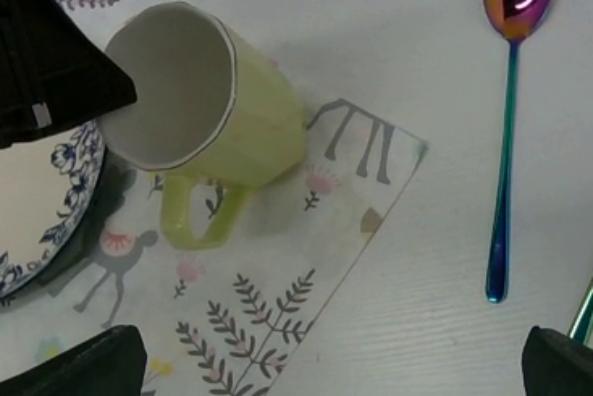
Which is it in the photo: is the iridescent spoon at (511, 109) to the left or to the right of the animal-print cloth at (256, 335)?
right
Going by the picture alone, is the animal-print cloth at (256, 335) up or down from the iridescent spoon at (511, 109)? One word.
down
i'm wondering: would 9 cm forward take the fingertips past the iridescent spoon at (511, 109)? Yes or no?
No.
